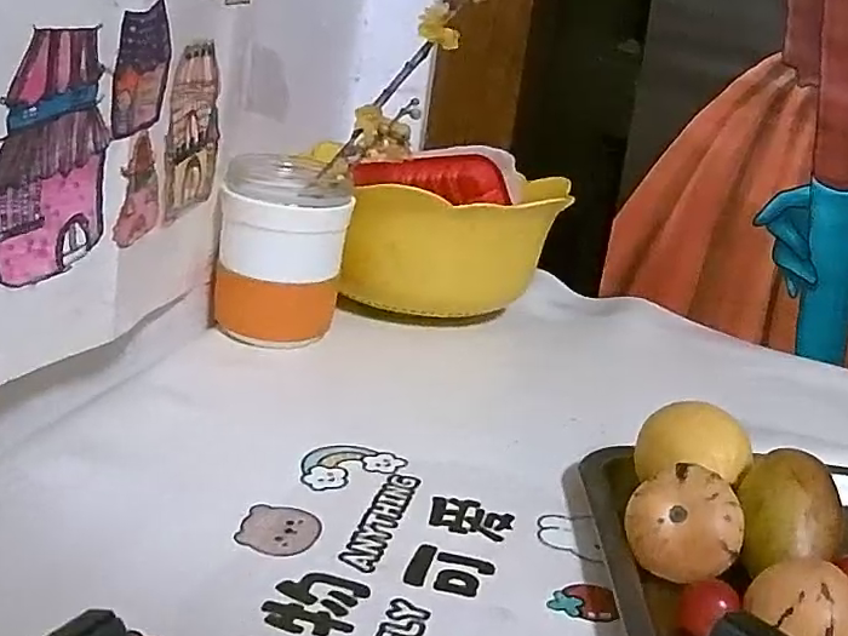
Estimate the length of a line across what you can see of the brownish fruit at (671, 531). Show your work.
Actual size ≈ 4.7 cm
Edge pixels: (631, 550), (738, 501)
Size in pixels = √((738 − 631)² + (550 − 501)²) = 118 px
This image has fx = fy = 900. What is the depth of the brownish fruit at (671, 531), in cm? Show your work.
Depth = focal length × actual size / size in pixels = 900 × 4.7 / 118 = 35.8 cm
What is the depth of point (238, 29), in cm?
50.4
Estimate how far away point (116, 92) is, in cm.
37.1
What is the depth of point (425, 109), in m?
0.74
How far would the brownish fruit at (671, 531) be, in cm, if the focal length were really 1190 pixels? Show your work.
Depth = focal length × actual size / size in pixels = 1190 × 4.7 / 118 = 47.4 cm
